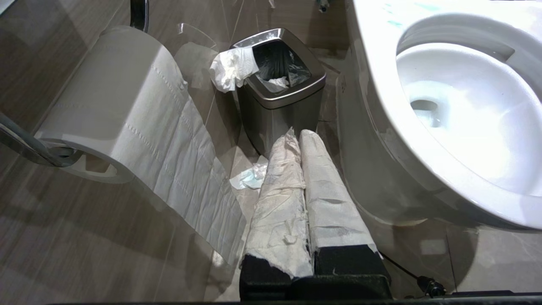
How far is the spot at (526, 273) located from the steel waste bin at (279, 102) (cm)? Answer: 80.6 cm
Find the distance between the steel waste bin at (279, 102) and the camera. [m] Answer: 0.622 m
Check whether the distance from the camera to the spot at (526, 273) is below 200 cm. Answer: Yes
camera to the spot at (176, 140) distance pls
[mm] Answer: 251 mm
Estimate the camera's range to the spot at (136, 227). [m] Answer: 0.367 m
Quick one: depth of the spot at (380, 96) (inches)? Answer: 17.3 in
